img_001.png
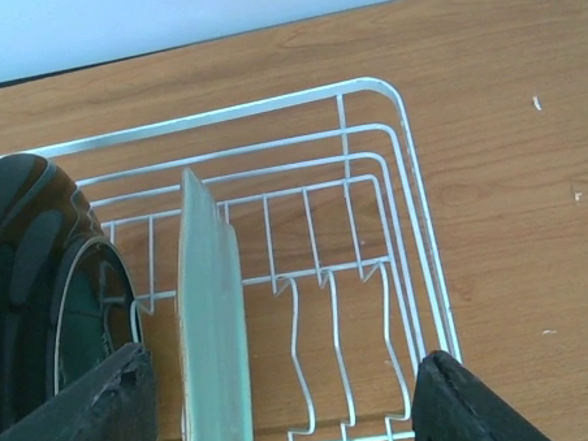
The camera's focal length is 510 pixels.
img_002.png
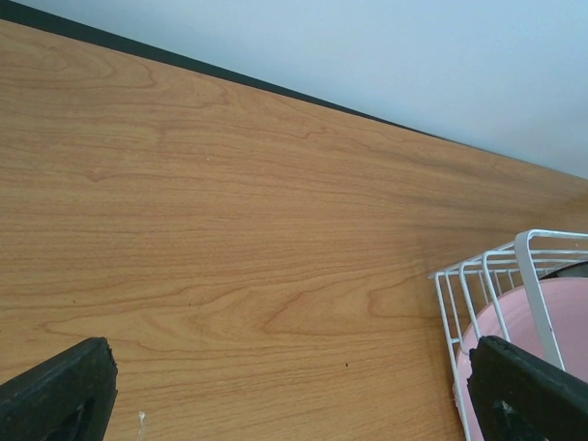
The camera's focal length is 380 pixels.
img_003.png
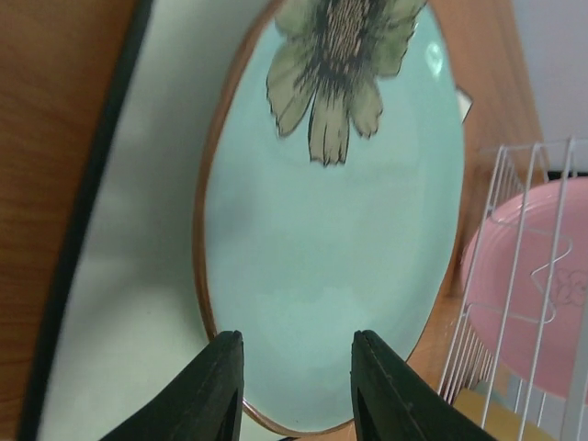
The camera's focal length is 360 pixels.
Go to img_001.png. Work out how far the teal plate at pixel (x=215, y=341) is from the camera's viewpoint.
That's 0.190 m.

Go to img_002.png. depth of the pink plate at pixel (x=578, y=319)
About 0.295 m from the camera.

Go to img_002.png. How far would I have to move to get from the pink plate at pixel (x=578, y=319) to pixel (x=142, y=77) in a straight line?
Roughly 0.384 m in a straight line.

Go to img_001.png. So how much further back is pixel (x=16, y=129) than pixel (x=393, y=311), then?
About 0.116 m further away.

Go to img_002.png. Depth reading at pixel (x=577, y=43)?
About 0.366 m from the camera.

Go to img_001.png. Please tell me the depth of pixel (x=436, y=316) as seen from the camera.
The depth is 0.341 m.

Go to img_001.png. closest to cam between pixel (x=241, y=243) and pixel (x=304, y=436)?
Pretty sure it's pixel (x=304, y=436).

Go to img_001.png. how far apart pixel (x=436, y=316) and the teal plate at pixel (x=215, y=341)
About 0.195 m, straight-line.

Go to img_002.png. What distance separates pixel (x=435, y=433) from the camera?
Pixel (x=435, y=433) sits about 0.331 m away.

